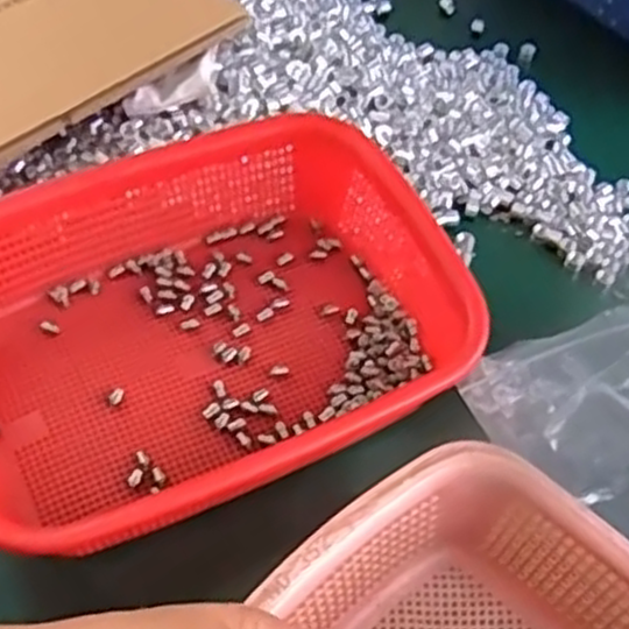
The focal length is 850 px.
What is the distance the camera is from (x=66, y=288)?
20.71 inches

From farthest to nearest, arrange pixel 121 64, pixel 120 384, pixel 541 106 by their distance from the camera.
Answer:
pixel 541 106 → pixel 121 64 → pixel 120 384

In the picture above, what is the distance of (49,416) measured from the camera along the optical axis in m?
0.48

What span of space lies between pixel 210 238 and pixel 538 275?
0.727ft

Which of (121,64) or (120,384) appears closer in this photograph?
(120,384)

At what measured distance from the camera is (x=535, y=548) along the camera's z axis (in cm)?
40.3

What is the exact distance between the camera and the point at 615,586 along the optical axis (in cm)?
37.8

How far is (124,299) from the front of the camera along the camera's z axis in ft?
1.74

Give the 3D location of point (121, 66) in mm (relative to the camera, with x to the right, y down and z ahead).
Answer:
(-128, -161, 593)

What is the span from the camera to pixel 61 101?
56.9cm

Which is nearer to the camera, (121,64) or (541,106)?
(121,64)

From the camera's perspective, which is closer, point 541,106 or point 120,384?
point 120,384

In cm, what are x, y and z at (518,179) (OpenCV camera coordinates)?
(14.5, -9.3, 61.5)

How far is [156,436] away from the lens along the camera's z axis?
47.2cm

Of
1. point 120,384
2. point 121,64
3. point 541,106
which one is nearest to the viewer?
point 120,384

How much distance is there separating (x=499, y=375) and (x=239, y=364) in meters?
0.15

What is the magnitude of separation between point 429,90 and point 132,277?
27.3 centimetres

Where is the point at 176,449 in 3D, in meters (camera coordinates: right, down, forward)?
(-0.077, 0.076, 0.469)

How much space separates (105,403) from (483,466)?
0.22 metres

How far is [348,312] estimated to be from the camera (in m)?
0.53

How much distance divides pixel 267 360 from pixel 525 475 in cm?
17.9

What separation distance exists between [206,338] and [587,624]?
268 millimetres

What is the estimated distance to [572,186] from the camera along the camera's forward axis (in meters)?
0.61
